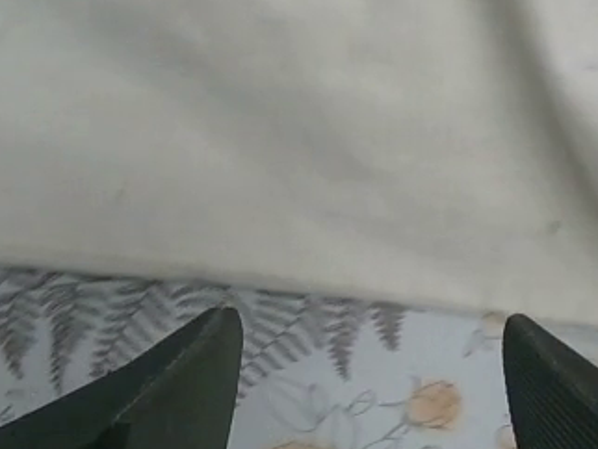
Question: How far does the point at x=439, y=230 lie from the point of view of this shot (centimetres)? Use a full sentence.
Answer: The point at x=439, y=230 sits 24.3 cm from the camera.

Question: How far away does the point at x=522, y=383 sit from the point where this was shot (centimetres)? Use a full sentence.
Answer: Relative to the camera, the point at x=522, y=383 sits at a depth of 12.7 cm.

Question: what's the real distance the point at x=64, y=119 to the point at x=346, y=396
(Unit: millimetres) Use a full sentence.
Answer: The Euclidean distance from the point at x=64, y=119 to the point at x=346, y=396 measures 127 mm.

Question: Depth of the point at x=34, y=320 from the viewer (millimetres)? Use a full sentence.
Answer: The point at x=34, y=320 lies at roughly 235 mm from the camera.

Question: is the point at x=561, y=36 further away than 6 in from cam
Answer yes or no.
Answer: yes

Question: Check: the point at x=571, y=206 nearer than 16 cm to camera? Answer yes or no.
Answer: no

